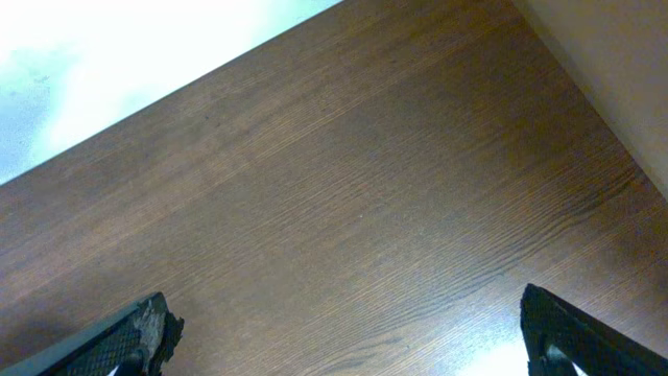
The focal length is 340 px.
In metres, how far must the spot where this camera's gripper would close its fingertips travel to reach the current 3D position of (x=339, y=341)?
0.335

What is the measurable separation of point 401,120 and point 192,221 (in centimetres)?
29.8

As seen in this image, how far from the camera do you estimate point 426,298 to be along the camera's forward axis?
0.403 metres

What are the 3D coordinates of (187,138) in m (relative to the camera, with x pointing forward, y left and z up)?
(0.448, 0.190, 0.064)

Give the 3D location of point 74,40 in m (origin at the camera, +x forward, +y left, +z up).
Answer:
(0.325, 0.249, 0.142)

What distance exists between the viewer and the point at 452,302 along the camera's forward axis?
402 millimetres

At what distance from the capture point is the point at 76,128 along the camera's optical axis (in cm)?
43.0

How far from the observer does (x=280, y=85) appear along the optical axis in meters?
0.459

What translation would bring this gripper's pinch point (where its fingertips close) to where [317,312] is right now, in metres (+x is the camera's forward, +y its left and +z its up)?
(0.308, 0.015, -0.115)

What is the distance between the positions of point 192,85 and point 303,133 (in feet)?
0.554

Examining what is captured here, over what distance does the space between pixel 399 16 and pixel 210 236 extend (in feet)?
1.293

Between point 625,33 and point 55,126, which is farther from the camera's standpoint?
point 55,126

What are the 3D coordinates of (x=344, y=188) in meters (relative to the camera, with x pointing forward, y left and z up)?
(0.430, -0.018, -0.002)

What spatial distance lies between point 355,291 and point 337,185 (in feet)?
0.433

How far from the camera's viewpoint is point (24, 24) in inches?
11.46

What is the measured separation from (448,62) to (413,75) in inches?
2.05

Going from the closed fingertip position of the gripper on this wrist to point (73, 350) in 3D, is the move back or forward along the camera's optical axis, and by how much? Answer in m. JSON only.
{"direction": "back", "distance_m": 0.032}

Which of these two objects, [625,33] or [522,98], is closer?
[625,33]

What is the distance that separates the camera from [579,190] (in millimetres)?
424

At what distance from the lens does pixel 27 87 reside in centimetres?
34.3

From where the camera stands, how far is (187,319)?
40.5 centimetres

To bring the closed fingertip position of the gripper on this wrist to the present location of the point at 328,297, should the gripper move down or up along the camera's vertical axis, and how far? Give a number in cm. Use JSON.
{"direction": "down", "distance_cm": 9.7}

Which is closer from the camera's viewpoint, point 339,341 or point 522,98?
point 339,341

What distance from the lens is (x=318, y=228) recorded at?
42.2 cm

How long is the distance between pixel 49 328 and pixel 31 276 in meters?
0.069
